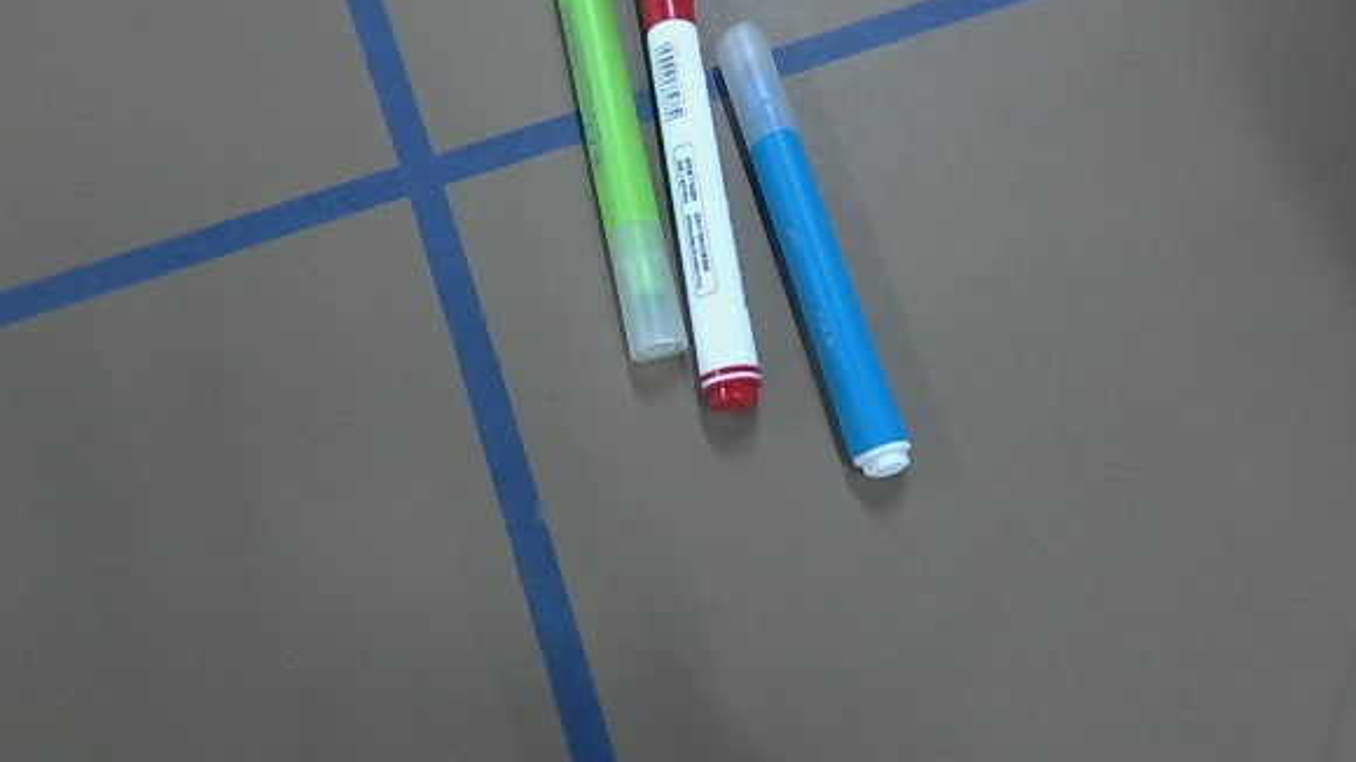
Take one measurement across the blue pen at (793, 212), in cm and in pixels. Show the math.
Physical size ≈ 13.4 cm
Endpoints: (729, 32), (889, 476)
Apparent size = √((889 - 729)² + (476 - 32)²) = 472 px
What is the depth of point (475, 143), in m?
0.31
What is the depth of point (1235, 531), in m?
0.28
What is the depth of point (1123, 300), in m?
0.30
